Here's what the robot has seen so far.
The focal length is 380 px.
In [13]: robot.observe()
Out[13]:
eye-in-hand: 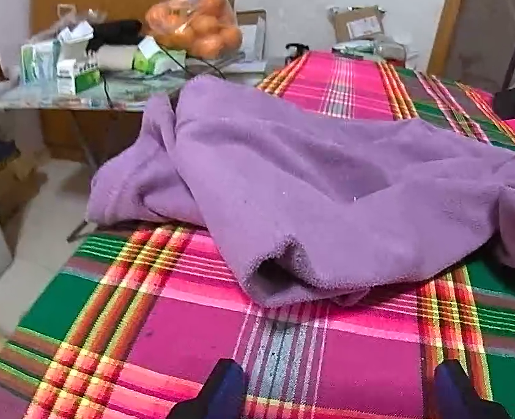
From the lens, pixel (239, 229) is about 0.117 metres away.
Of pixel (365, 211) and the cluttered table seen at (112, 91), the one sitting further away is the cluttered table seen at (112, 91).
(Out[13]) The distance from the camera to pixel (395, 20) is 1.451 metres.
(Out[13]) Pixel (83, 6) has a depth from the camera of 1.263 metres.
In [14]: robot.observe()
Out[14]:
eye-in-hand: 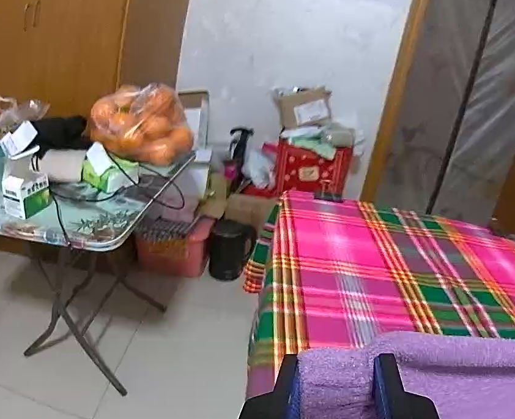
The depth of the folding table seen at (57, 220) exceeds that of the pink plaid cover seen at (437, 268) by 0.266 metres.
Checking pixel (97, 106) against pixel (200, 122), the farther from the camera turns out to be pixel (200, 122).
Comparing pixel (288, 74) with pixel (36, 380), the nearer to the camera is pixel (36, 380).
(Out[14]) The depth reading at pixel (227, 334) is 1.259 metres.
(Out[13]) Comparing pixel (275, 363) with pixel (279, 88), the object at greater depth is pixel (279, 88).
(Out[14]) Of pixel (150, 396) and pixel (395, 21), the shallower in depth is pixel (150, 396).
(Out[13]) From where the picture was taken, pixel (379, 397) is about 0.116 metres away.
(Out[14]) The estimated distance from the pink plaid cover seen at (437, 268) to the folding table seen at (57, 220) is 0.715 metres.
